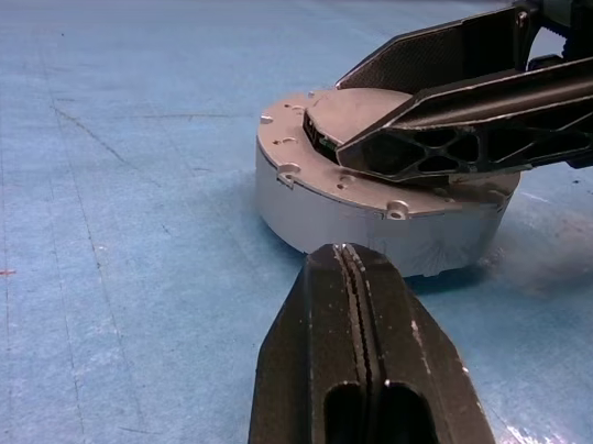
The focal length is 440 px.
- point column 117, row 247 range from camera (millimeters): 149
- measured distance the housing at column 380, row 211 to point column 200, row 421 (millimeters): 72
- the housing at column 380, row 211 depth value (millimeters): 125
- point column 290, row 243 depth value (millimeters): 147
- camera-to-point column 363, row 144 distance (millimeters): 128
